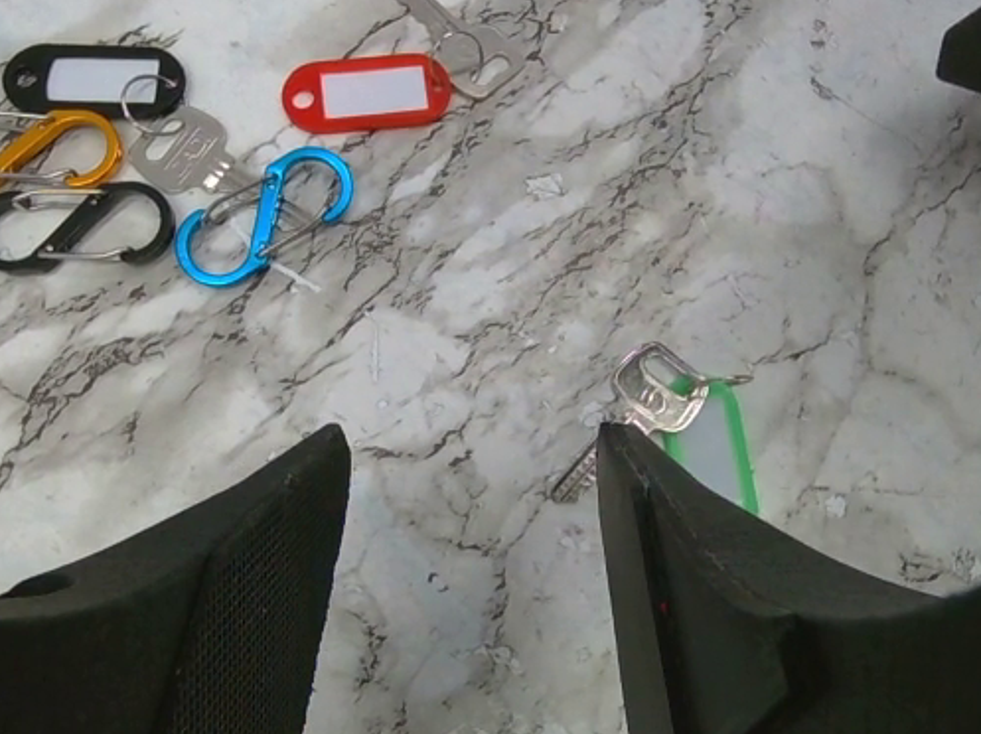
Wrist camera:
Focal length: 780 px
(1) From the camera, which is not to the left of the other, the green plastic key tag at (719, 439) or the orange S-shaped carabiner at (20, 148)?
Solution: the green plastic key tag
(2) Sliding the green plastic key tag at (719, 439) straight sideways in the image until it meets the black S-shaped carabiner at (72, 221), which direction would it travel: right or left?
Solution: left
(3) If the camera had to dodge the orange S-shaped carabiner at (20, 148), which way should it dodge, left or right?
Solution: right
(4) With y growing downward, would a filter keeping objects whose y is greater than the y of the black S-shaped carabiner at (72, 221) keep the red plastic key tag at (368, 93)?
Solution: no
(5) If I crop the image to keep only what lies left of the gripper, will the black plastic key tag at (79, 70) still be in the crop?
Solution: yes
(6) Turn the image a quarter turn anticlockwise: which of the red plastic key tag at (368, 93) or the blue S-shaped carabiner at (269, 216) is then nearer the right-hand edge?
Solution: the blue S-shaped carabiner
